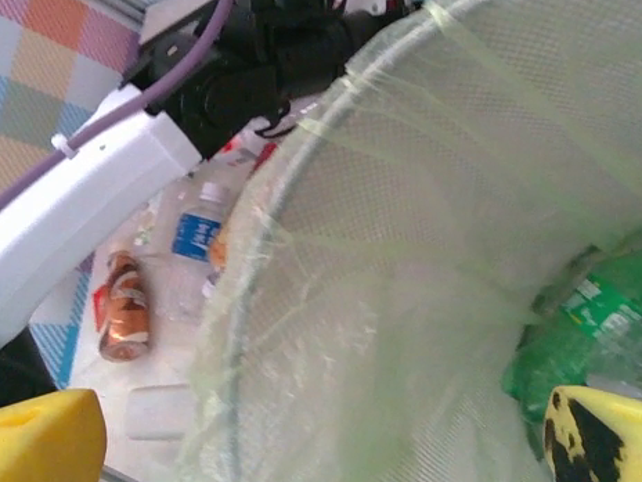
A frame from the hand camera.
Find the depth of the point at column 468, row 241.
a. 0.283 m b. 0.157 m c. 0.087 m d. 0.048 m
a
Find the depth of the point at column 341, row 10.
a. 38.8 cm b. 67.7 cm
a
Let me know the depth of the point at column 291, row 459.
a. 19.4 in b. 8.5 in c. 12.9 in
b
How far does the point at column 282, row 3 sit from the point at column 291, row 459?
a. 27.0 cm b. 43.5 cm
a
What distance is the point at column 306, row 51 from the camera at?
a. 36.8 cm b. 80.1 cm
a
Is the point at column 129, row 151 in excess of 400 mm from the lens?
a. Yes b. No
b
